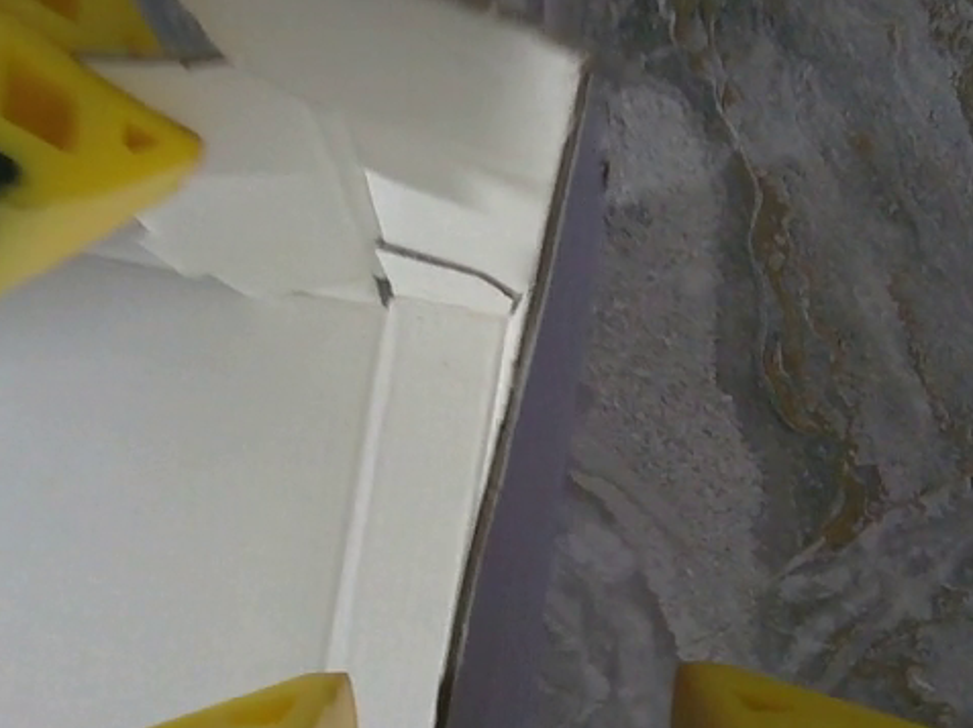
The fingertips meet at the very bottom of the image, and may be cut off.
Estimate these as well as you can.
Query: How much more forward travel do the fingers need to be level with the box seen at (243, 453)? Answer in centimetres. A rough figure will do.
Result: 14
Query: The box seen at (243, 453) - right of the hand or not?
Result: No
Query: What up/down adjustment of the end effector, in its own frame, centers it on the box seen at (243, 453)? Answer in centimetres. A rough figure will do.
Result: down by 4
